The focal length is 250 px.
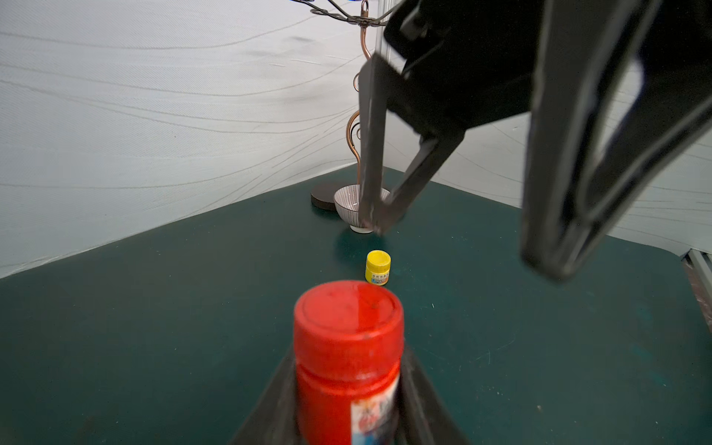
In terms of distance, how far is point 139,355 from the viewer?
9.80 inches

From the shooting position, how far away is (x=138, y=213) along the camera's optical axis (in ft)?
1.403

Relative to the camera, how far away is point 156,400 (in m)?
0.217

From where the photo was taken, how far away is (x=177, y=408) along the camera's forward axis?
212 mm

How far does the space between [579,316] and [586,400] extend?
4.44 inches

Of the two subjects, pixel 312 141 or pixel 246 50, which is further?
pixel 312 141

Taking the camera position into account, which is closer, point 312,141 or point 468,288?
point 468,288

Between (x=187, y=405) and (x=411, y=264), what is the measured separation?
0.985 ft

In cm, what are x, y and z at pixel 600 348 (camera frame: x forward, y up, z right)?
(27.3, -13.8, 27.2)

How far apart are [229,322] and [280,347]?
7.2 cm

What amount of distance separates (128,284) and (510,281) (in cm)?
52.5

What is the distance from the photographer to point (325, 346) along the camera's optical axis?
0.221 ft

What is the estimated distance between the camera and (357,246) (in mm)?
420

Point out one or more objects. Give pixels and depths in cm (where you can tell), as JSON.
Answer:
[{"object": "striped bowl", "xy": [348, 205]}, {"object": "red paint jar", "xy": [344, 384], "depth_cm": 6.7}, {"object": "red lid", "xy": [348, 312], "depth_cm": 7.6}]

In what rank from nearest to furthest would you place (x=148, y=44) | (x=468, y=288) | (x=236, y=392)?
(x=236, y=392) < (x=468, y=288) < (x=148, y=44)

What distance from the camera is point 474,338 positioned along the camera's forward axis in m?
0.279

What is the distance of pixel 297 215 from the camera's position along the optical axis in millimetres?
499

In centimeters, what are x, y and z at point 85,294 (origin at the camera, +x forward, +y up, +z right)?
(31.1, -9.3, -33.4)
